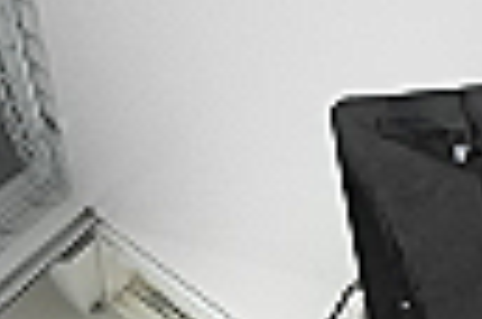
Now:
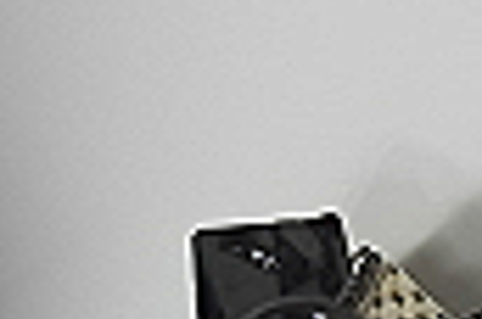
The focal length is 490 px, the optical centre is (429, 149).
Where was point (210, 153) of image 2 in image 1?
[315, 13]
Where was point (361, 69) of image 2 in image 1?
out of view
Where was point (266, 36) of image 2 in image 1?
out of view
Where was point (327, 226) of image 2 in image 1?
out of view
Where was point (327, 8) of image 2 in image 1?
out of view
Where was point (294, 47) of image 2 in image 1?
out of view
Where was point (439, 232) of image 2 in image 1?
out of view
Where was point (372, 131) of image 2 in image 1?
out of view
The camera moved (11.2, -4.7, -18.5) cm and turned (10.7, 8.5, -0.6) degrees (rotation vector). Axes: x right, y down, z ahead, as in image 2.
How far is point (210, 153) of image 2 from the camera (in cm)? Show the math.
Same point in image 1: (315, 13)
Lens distortion: small
With the camera's turn undone = (315, 13) rotated by (-10.7, -8.5, 0.6) degrees = (241, 102)
Shift in y = 102 - 153 = -51 px
Pixels from centre = 102 - 149 = -47 px
Depth = (focal length * move down - pixels from centre * move ahead) / shift = (490 * (-4.7) - (-47) * (-18.5)) / (-51) = (-2303 - 869.5) / (-51) = -3172.5 / (-51) = 62.2 cm
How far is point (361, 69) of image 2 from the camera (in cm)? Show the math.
Same point in image 1: out of view, so can't triangulate
Estimated depth ≈ 45.6 cm
